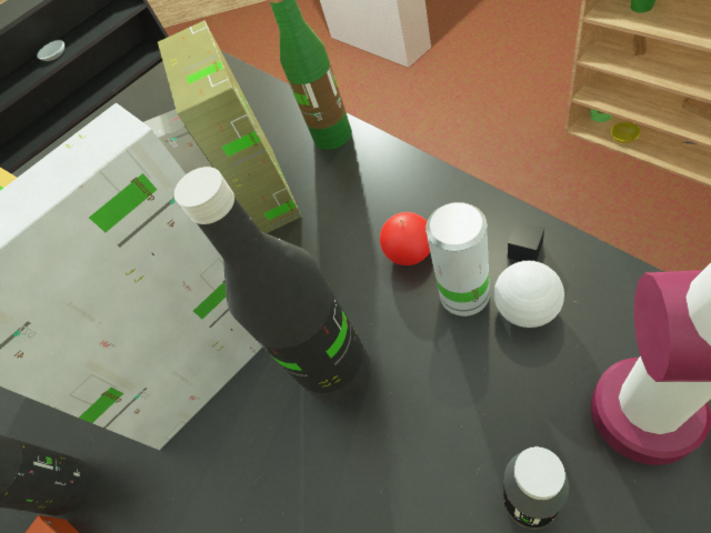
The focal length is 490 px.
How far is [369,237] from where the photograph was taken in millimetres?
620

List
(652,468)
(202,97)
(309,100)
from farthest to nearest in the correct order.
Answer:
1. (309,100)
2. (202,97)
3. (652,468)

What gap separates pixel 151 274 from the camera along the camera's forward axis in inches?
16.12

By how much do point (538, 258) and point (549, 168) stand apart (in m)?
1.184

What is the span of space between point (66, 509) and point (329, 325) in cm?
36.7

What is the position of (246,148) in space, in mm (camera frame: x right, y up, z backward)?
(-122, 132, -552)

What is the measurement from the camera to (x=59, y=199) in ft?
1.075

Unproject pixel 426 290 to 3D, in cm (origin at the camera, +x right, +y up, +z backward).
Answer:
(8.0, -2.7, -56.0)

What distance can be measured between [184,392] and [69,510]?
0.580ft

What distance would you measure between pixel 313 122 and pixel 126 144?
0.374 meters

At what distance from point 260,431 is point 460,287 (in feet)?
0.839

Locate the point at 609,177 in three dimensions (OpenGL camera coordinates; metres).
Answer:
(0.787, 0.277, -1.533)

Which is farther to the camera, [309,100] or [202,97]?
[309,100]

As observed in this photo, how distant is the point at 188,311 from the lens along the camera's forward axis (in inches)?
18.11

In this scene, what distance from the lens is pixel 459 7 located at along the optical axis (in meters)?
2.197

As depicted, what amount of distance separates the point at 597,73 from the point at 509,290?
1422 mm

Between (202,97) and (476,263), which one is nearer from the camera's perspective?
(476,263)

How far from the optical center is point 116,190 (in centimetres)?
35.1

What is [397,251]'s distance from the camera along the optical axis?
546 mm

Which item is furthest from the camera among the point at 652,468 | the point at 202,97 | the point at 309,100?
the point at 309,100

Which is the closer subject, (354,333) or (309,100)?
(354,333)

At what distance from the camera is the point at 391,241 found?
0.546m

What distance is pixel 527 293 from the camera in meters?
0.461
